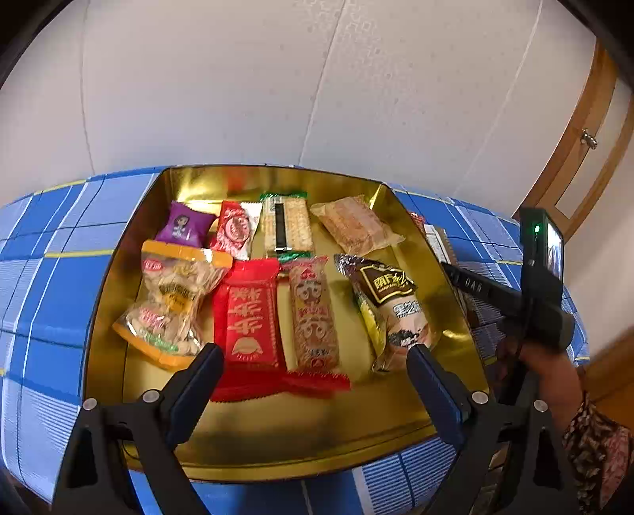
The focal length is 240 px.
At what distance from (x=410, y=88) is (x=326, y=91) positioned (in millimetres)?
150

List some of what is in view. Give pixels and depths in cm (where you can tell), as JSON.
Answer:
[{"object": "gold tray", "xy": [111, 317], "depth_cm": 12.8}, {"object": "blue checked cloth", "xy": [47, 300]}]

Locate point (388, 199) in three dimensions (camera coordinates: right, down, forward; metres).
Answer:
(0.094, -0.098, 0.288)

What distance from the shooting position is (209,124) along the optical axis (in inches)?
11.82

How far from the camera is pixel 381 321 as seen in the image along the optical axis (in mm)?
186

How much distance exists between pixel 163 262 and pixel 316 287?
5.01 inches

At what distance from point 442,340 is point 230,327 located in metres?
0.185

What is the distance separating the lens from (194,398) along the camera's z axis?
0.076m

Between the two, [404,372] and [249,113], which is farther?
[249,113]

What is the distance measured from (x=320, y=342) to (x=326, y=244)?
0.134 meters

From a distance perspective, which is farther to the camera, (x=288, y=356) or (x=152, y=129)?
(x=152, y=129)

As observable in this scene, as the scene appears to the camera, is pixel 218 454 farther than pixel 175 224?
No

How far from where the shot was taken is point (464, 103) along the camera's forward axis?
32.0 centimetres

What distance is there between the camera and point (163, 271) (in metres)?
0.167

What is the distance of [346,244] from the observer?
25.3 cm

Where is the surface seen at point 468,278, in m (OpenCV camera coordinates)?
(0.143, 0.002, 0.194)

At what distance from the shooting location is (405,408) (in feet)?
0.571

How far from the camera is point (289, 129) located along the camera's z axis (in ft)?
1.124
